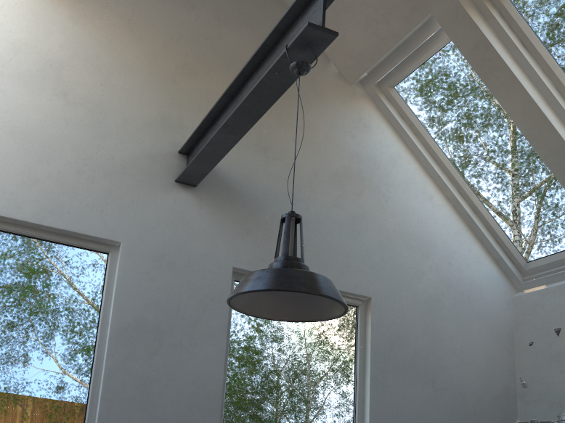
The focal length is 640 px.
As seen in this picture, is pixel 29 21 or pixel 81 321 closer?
pixel 81 321

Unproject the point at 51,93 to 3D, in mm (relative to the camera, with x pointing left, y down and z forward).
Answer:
(1323, -693, 3637)

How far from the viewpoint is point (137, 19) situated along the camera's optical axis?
408cm

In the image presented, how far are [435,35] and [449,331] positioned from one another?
1900mm

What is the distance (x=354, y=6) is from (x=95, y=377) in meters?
2.86

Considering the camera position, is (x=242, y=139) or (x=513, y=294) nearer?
(x=242, y=139)

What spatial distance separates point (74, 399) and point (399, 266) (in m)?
2.32

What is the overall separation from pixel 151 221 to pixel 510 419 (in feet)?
8.98

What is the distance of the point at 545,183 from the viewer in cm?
437

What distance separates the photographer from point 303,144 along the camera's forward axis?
437cm

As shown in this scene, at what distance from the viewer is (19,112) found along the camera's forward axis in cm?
350

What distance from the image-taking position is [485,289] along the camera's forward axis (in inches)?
185

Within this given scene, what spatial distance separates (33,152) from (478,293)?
123 inches

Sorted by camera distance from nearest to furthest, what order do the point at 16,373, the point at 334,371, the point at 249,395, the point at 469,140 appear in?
the point at 16,373 < the point at 249,395 < the point at 334,371 < the point at 469,140

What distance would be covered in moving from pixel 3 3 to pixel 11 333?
1944 millimetres

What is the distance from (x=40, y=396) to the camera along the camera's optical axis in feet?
10.2

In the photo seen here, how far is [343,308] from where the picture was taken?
7.57 ft

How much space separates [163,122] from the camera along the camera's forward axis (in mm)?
3919

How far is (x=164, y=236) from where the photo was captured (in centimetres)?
367

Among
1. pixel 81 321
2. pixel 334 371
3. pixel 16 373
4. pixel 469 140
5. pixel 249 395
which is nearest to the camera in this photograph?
pixel 16 373

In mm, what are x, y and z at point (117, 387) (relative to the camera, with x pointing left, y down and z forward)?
(881, 934, 3237)

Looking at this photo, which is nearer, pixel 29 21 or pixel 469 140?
pixel 29 21

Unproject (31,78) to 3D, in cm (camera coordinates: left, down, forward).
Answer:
(143, -77, 361)
